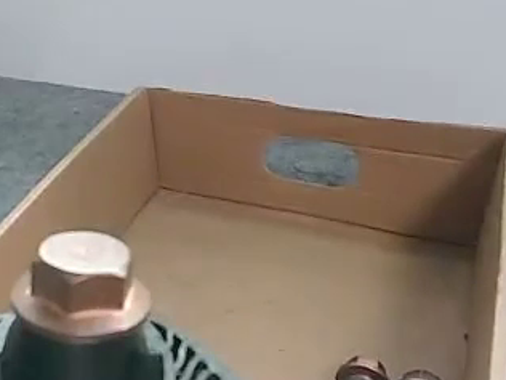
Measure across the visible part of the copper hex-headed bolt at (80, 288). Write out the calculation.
True size ≈ 1.7 cm
Endpoints: (80, 231), (80, 339)
Size in the image = 339 - 231 = 108 px
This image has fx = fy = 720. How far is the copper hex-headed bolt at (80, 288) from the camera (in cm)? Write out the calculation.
Distance from the camera = focal length × true size / size in the image = 720 × 1.7 / 108 = 11.3 cm
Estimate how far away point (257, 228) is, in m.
0.39
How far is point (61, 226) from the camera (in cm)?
31.8
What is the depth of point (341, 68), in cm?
45.2
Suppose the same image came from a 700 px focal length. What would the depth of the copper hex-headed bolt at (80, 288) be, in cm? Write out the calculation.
Distance from the camera = focal length × true size / size in the image = 700 × 1.7 / 108 = 11.0 cm
